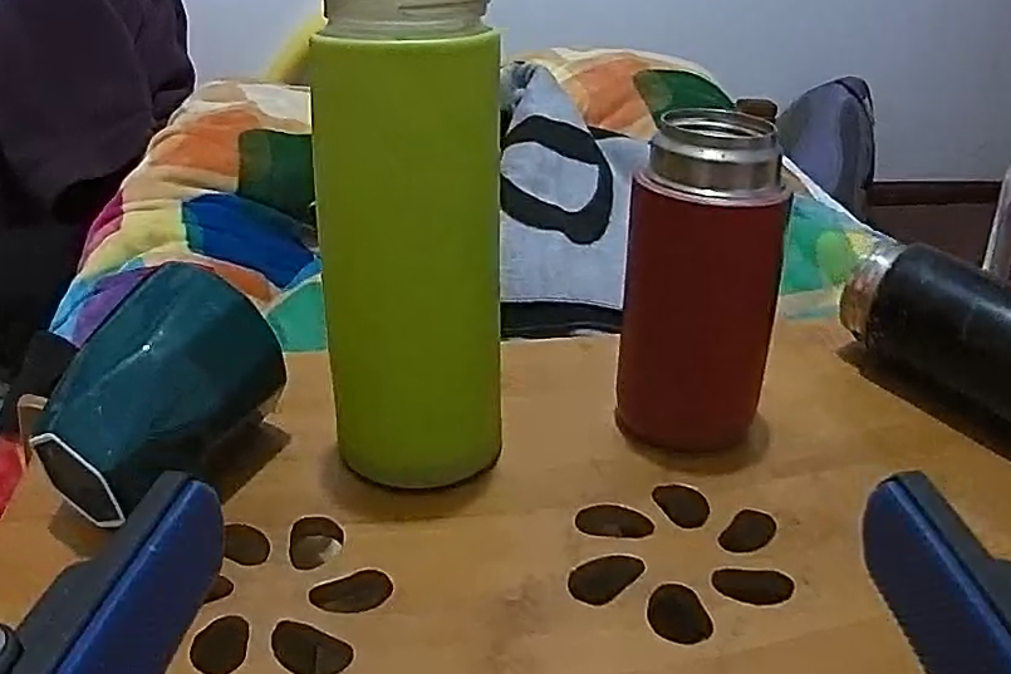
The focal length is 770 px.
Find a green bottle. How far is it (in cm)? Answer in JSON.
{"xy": [402, 58], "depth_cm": 21.3}
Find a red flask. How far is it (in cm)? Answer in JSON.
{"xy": [708, 205], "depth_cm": 25.8}
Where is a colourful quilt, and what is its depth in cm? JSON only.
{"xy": [220, 193], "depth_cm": 72.4}
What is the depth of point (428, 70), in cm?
21.7
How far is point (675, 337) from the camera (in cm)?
28.2
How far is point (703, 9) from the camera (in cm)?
182.3
